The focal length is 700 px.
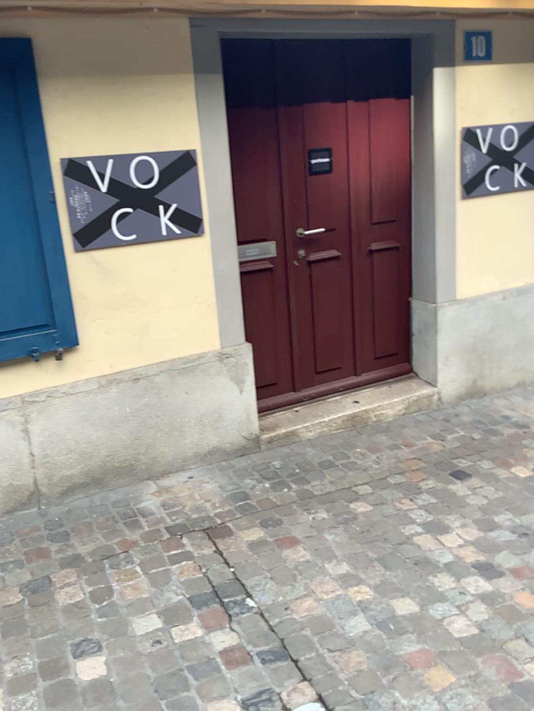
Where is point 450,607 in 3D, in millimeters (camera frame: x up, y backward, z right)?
(-846, -2389, 618)

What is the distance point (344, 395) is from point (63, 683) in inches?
92.4

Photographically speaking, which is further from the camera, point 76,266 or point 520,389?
point 520,389

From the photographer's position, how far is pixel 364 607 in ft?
7.87

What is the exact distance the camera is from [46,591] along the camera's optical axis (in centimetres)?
255

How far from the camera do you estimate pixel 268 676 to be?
82.9 inches

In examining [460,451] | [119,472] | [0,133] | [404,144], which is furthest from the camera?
[404,144]

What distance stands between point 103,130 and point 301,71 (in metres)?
1.18

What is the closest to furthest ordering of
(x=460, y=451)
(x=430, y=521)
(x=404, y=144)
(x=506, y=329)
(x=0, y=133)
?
(x=0, y=133), (x=430, y=521), (x=460, y=451), (x=404, y=144), (x=506, y=329)

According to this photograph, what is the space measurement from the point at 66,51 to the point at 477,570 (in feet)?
8.42

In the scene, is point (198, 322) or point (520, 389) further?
point (520, 389)

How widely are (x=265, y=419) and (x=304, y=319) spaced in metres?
0.59

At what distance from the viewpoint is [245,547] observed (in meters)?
2.78

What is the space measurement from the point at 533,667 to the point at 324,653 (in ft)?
2.02

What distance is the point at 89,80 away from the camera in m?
2.85

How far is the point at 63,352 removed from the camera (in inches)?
120

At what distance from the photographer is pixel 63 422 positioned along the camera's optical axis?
3107mm

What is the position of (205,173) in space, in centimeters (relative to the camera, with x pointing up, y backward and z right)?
(84, -320, -28)

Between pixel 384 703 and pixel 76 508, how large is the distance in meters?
1.62

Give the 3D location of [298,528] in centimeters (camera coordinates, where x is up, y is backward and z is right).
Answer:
(-71, -292, 13)

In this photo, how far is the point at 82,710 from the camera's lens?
6.63 ft

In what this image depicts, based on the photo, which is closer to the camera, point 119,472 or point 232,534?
point 232,534

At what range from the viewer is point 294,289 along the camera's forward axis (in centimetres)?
384
